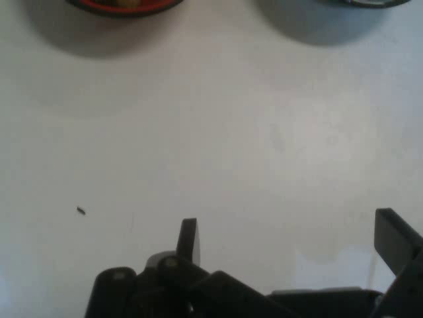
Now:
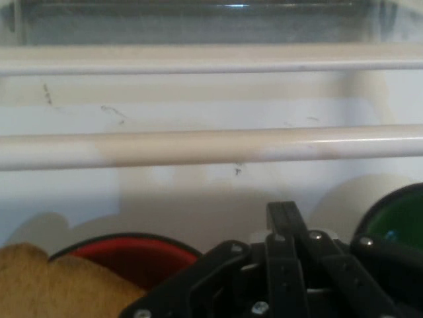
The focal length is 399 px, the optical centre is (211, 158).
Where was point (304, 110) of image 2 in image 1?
out of view
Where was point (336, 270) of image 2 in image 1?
on the gripper
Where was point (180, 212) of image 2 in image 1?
out of view
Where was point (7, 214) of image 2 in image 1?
out of view
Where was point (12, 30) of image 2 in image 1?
out of view
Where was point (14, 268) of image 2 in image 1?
out of view
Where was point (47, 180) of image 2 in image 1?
out of view
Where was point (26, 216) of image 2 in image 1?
out of view
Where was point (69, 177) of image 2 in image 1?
out of view
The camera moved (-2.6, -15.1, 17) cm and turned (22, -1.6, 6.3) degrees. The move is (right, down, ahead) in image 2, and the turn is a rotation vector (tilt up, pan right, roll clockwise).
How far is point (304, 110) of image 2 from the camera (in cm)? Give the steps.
Same point in image 1: out of view, so can't triangulate
Depth ~ 38.7 cm
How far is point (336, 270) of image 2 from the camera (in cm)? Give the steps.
Same point in image 1: it moves with the camera, so can't triangulate
Depth ~ 11.2 cm
